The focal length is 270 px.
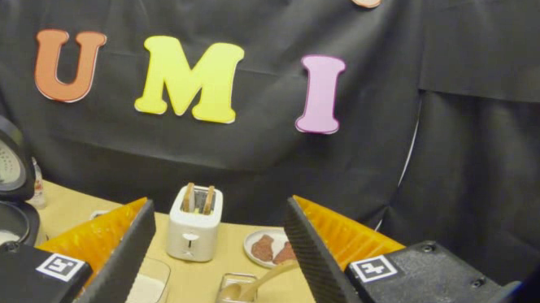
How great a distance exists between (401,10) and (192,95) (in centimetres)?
93.8

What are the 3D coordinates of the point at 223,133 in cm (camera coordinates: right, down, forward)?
(-15.8, -6.8, 87.9)

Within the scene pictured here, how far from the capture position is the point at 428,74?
0.88 metres

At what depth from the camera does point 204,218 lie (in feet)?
1.93

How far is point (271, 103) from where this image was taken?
0.88 meters

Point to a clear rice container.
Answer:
(146, 292)

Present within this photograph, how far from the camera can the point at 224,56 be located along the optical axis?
0.81 metres

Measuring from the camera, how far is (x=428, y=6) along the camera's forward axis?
2.668 feet

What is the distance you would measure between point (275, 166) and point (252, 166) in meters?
0.08

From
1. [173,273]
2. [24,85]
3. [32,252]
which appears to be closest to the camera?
[32,252]

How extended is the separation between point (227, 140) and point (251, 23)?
0.47 metres

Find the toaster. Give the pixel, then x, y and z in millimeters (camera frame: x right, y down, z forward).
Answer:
[194,223], at (-162, 194, 565)

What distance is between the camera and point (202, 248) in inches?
23.31

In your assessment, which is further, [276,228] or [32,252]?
[276,228]

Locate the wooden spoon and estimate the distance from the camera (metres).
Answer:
(263, 281), 0.447 metres

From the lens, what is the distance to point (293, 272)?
2.088 feet

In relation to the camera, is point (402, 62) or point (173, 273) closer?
point (173, 273)

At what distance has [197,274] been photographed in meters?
0.57

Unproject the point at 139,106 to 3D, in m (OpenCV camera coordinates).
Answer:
(-0.442, -0.162, 0.798)

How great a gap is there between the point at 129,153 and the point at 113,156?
67 millimetres
